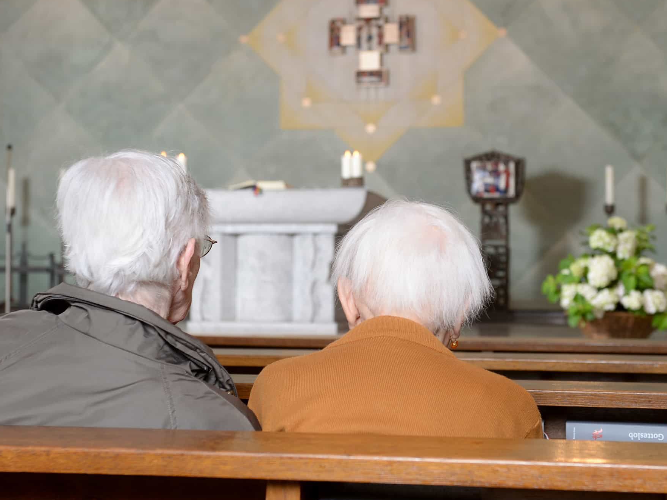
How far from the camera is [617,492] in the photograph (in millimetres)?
1078

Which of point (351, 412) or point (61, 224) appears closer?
point (351, 412)

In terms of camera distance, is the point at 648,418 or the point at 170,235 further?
the point at 648,418

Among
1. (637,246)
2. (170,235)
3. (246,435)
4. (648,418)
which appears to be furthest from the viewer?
(637,246)

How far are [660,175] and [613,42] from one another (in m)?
1.24

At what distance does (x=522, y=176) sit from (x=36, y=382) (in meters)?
6.34

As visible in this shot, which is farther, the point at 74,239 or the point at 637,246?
the point at 637,246

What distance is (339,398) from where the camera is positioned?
1.29 meters

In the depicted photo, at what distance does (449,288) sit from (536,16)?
706 centimetres

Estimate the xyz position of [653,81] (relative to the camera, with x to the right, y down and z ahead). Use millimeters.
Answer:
(2790, -1472, 7827)

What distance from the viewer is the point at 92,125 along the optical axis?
28.4 ft

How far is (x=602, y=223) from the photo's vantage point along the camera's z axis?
25.9 feet

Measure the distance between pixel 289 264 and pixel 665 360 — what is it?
2.54 meters

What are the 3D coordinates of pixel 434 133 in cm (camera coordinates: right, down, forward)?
(91, -105, 811)

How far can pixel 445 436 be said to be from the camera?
1.12 m

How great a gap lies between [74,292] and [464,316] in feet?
2.16

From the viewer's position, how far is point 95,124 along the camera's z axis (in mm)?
8648

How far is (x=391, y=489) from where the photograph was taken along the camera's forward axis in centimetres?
109

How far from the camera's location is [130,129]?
8.58 m

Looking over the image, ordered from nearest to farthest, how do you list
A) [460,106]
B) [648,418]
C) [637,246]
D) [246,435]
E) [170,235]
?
1. [246,435]
2. [170,235]
3. [648,418]
4. [637,246]
5. [460,106]

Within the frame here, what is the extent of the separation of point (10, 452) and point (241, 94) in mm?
7618

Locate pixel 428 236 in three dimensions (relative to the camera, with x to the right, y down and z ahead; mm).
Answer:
(161, -23, 1522)

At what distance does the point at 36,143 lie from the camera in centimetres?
869
